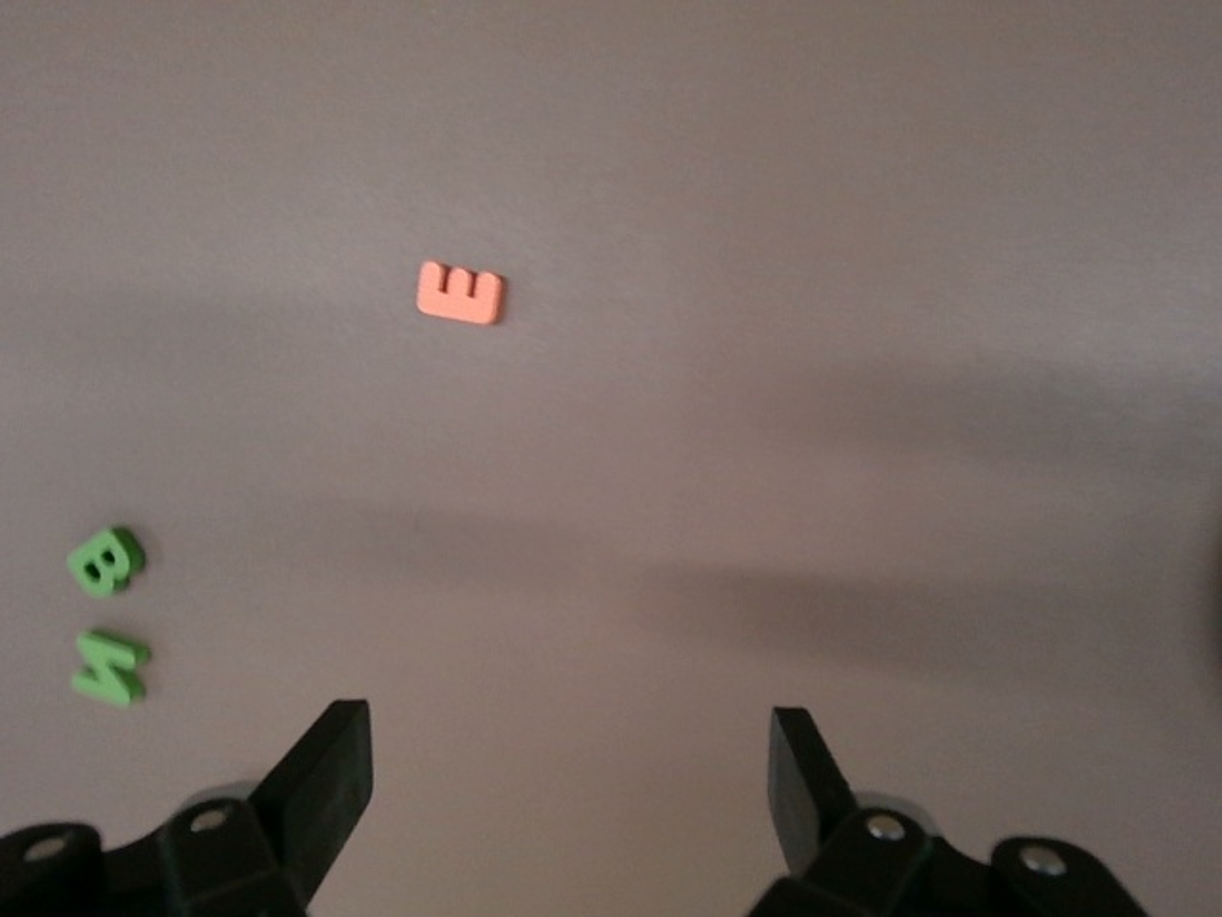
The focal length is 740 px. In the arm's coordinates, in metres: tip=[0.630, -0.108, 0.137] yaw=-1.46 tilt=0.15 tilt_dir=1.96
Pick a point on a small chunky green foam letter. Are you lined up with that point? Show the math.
Small chunky green foam letter: at (107, 677)
Spot straight below the gripper: (641, 572)
Gap right in the image: about -0.258 m
Gap up in the image: about -0.057 m
Image right, in the arm's axes = (cos(yaw), sin(yaw)) = (cos(-1.46), sin(-1.46)) = (0.111, -0.994)
Image up, in the arm's axes = (-sin(yaw), cos(yaw)) = (0.994, 0.111)
Move = gap right * image right + gap up * image up = -0.258 * (0.111, -0.994) + (-0.057) * (0.994, 0.111) = (-0.085, 0.250) m
Goal = tip + move = (0.630, -0.108) + (-0.085, 0.250) = (0.545, 0.142) m
Distance to move = sqrt((-0.085)^2 + 0.250^2) = 0.264 m
Lined up (within 0.02 m)? 0.264 >= 0.02, so no
